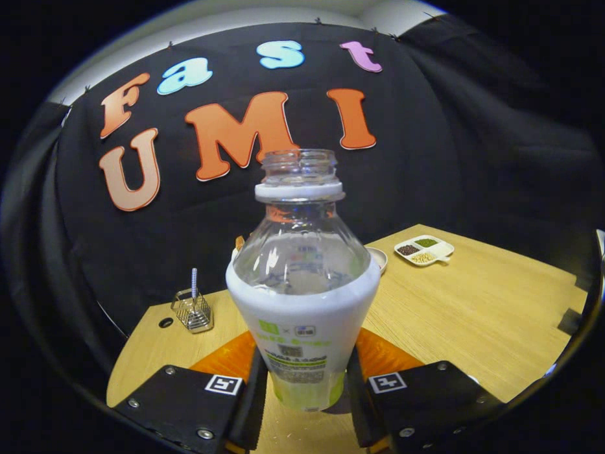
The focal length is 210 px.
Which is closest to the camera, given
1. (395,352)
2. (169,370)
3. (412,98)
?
(169,370)

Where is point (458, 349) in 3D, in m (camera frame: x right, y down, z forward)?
(0.256, 0.227, 0.216)

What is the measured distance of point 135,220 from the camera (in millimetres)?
558

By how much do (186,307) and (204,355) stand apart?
0.444 ft

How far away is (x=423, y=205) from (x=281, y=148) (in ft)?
2.147

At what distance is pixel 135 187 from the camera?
0.538m

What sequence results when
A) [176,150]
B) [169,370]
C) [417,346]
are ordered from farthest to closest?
[176,150]
[417,346]
[169,370]

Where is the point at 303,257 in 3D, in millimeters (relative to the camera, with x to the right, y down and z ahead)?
(0, 12, 72)

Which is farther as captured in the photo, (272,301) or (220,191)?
(220,191)

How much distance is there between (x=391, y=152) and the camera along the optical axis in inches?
28.80

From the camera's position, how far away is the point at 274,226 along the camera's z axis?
0.257 feet

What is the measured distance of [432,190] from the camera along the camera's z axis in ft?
2.699

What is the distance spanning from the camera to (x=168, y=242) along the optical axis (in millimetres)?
602

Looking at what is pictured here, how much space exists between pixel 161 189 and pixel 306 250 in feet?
2.230

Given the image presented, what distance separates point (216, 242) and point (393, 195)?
0.670 meters

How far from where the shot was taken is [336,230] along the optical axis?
0.080 metres

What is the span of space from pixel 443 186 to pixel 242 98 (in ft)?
3.093

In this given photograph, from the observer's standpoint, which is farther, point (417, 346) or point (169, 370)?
point (417, 346)

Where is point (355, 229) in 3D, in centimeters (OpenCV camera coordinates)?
(19.0, 1.1, 74.4)

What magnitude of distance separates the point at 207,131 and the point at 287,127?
255 millimetres

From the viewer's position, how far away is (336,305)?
6.5 cm

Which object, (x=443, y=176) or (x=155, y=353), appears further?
(x=443, y=176)

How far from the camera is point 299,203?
0.074 m
